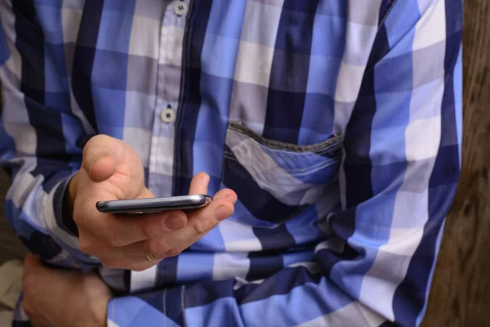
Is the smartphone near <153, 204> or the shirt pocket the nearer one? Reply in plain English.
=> Looking at the smartphone near <153, 204> and the shirt pocket, what sits nearer the lens is the smartphone.
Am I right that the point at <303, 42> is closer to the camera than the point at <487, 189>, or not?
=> Yes.
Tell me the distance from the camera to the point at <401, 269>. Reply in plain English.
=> Measured from the camera, the point at <401, 269> is 844 millimetres away.
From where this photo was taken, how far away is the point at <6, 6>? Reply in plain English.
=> The camera sees the point at <6, 6> at a depth of 900 millimetres.
